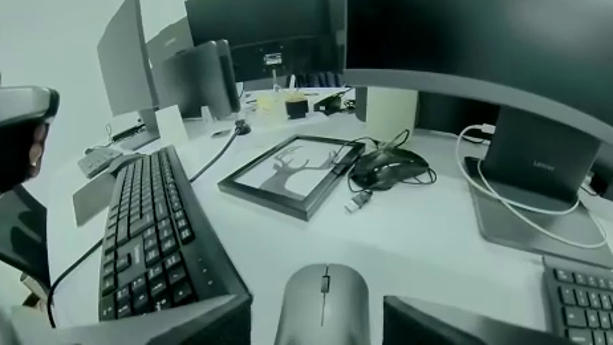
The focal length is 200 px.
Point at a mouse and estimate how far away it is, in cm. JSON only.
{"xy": [382, 167], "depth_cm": 24.4}
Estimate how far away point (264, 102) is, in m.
0.597
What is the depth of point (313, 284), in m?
0.129
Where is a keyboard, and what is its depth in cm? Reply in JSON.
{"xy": [165, 258], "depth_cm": 15.6}
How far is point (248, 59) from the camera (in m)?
0.652
